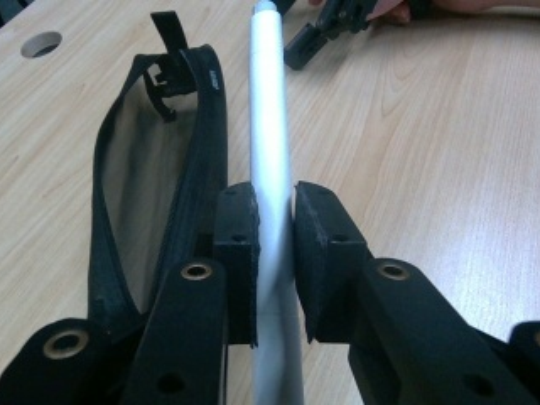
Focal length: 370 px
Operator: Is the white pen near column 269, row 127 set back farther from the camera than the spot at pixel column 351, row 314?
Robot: yes
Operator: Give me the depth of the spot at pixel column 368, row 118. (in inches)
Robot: 11.8 inches
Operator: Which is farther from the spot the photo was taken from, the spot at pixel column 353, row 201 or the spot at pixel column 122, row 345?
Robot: the spot at pixel column 353, row 201
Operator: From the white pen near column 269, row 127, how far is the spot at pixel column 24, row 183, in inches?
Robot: 10.5 inches
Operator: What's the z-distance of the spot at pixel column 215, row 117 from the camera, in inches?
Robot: 8.7 inches
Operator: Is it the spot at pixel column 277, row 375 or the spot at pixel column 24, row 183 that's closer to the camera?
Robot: the spot at pixel column 277, row 375
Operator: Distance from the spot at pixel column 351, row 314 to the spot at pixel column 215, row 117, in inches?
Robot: 6.6 inches
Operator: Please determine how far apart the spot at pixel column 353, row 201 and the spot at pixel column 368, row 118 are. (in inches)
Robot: 3.1 inches
